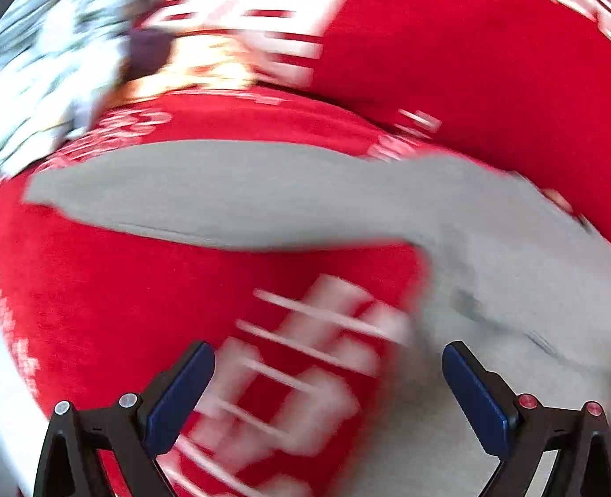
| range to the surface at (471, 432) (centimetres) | 10.0 |
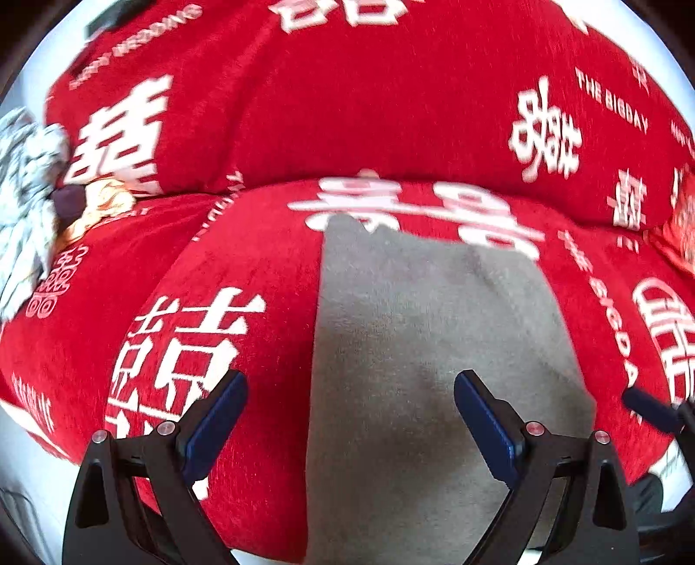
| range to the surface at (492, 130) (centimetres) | 33.7 |
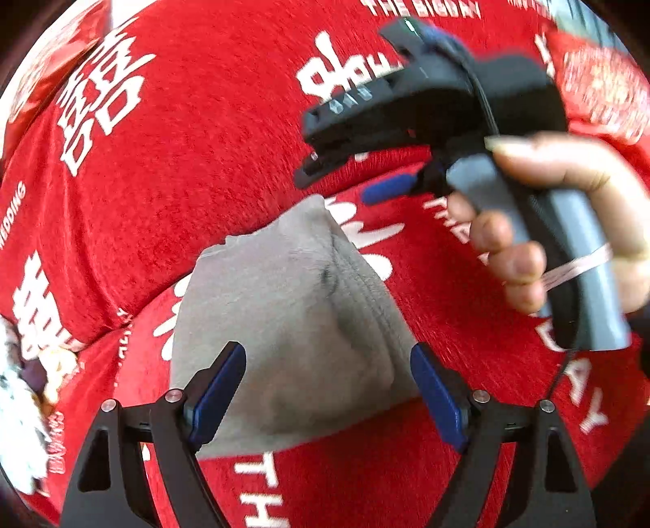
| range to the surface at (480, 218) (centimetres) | 9.8 |
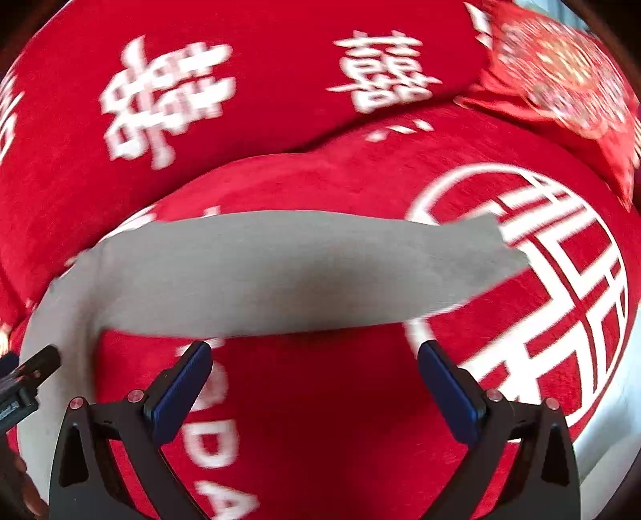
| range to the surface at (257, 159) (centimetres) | 32.8 |
